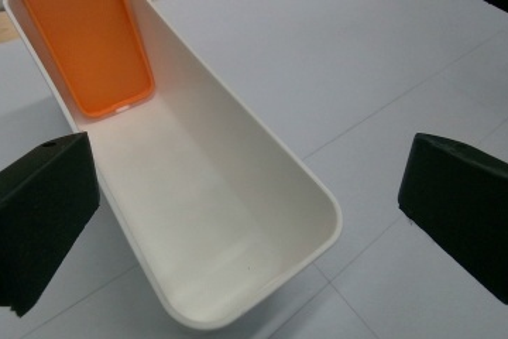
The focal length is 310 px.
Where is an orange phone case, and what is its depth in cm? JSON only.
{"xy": [86, 27], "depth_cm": 25.5}
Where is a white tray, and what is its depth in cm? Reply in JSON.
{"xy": [227, 212], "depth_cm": 24.7}
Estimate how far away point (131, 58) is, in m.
0.284
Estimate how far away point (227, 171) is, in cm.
25.3
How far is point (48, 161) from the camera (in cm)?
6.9
